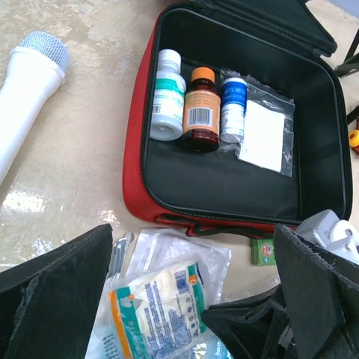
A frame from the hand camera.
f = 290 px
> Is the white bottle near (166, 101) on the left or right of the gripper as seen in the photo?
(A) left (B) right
(A)
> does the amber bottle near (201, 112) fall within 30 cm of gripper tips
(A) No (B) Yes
(B)
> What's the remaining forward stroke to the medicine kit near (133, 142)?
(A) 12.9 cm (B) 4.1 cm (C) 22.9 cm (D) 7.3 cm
(A)
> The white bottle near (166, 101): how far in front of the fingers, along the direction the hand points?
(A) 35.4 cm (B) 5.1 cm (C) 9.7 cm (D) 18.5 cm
(D)
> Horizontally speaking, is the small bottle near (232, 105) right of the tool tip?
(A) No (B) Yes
(B)
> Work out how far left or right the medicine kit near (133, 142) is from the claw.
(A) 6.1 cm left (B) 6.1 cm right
(A)
